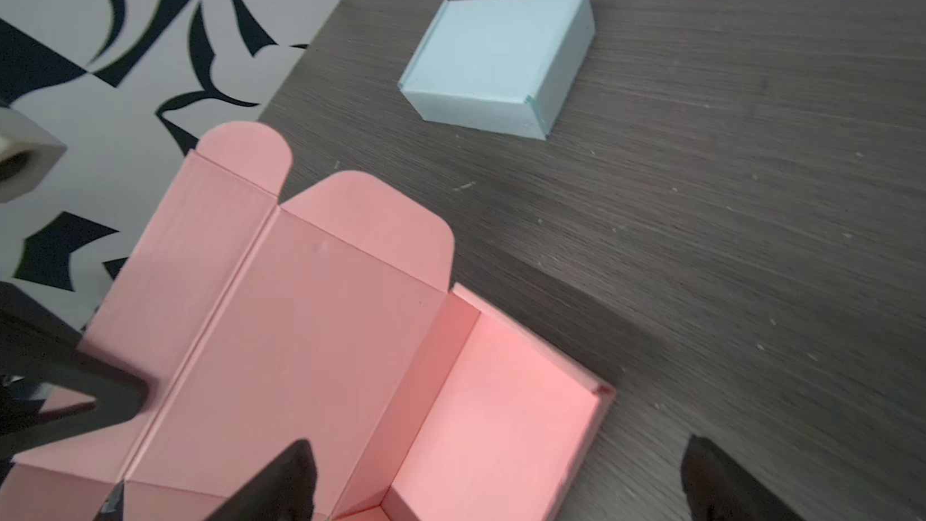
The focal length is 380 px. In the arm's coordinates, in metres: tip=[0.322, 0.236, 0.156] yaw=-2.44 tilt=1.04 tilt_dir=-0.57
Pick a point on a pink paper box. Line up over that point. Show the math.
Pink paper box: pixel (289, 322)
Spot straight below the gripper: (613, 460)
Error right in the image: about -0.131 m
Error up in the image: about 0.059 m
Image right, in the arm's axes = (cos(yaw), sin(yaw)) = (cos(-2.44), sin(-2.44)) = (-0.764, -0.645)
Image up, in the arm's axes = (-sin(yaw), cos(yaw)) = (0.645, -0.764)
Move = error right * image right + error up * image up = -0.131 * (-0.764, -0.645) + 0.059 * (0.645, -0.764) = (0.138, 0.039) m
Target = tip + move = (0.322, 0.236) + (0.138, 0.039) = (0.460, 0.275) m
Distance to move = sqrt(0.138^2 + 0.039^2) = 0.143 m
Already lined up (within 0.02 m)? 0.143 >= 0.02, so no
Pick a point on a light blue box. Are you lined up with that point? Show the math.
Light blue box: pixel (498, 56)
Spot straight below the gripper: (613, 460)
Error right in the image: about -0.042 m
Error up in the image: about 0.274 m
Image right, in the arm's axes = (cos(yaw), sin(yaw)) = (cos(-2.44), sin(-2.44)) = (-0.764, -0.645)
Image up, in the arm's axes = (-sin(yaw), cos(yaw)) = (0.645, -0.764)
Move = error right * image right + error up * image up = -0.042 * (-0.764, -0.645) + 0.274 * (0.645, -0.764) = (0.209, -0.182) m
Target = tip + move = (0.322, 0.236) + (0.209, -0.182) = (0.531, 0.054) m
Distance to move = sqrt(0.209^2 + (-0.182)^2) = 0.277 m
Lined up (within 0.02 m)? 0.277 >= 0.02, so no
